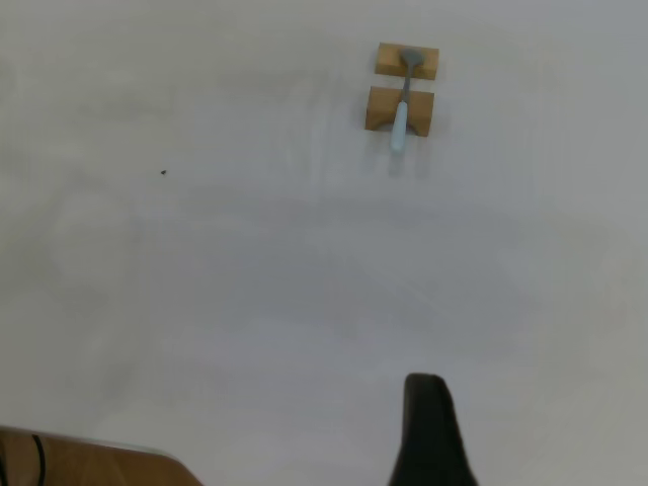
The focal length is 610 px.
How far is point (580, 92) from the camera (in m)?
0.62
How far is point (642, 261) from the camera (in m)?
0.53
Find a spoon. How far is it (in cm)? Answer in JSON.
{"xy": [412, 58], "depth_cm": 60.7}
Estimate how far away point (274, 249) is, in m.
0.53
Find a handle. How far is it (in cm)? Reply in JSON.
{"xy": [397, 144], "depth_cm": 55.4}
